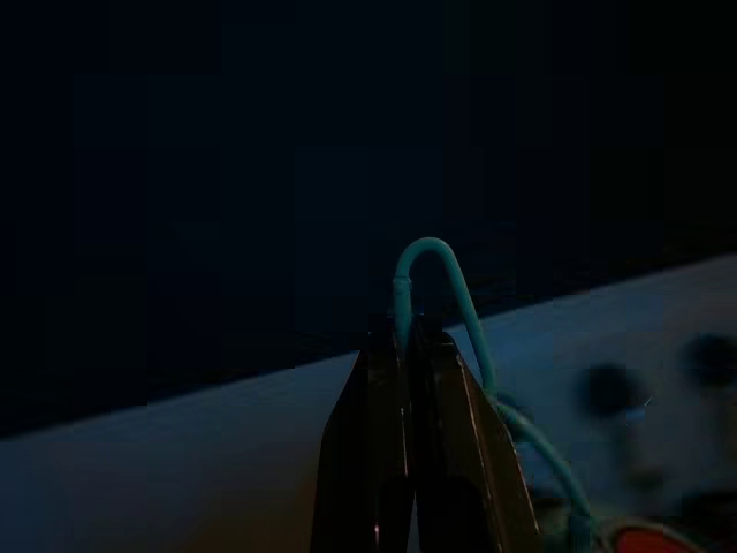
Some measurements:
Question: How far off is the spot at (x=396, y=334) from whoever took this picture? Tell me briefly.
Answer: Looks like 3.7 inches.

Question: Distance of the spot at (x=410, y=254) from the lens? Tell me briefly.
Answer: Estimated at 5.0 inches.

Question: Distance of the spot at (x=470, y=398) relative to the spot at (x=470, y=475)? Tell me briefly.
Answer: Close to 0.6 inches.

Question: Depth to the spot at (x=470, y=475), please. Tell me briefly.
Answer: 2.5 inches.

Question: Would you say the spot at (x=427, y=322) or the spot at (x=458, y=423) is farther from the camera? Answer in a sentence.
Answer: It's the spot at (x=427, y=322).

Question: Range to the spot at (x=470, y=398)? Answer in a sentence.
Answer: It's about 3.0 inches away.

Question: Between the spot at (x=410, y=254) and the spot at (x=443, y=386), what's the distance? Answer in a sentence.
Answer: It's about 2.3 inches.

